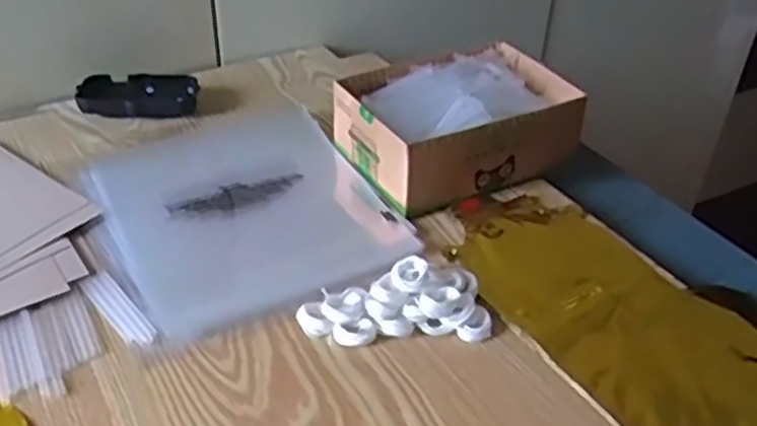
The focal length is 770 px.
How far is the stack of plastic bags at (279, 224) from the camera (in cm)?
61.4
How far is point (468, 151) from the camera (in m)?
0.62
